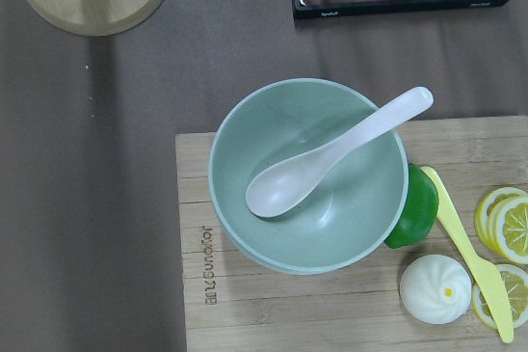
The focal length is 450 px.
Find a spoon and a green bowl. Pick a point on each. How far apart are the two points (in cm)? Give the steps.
Spoon: pixel (283, 184), depth ≈ 33.8 cm
Green bowl: pixel (292, 116), depth ≈ 33.9 cm
Difference in the image plane ≈ 5.2 cm
Depth difference = 33.9 − 33.8 = 0.1 cm
Total distance = √(difference in the image plane² + depth difference²) = √(5.2² + 0.1²) = 5.2 cm
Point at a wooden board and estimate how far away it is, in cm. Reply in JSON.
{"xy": [269, 333], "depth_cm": 39.7}
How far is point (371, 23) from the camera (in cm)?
43.1
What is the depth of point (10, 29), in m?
0.417
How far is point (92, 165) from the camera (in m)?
0.411
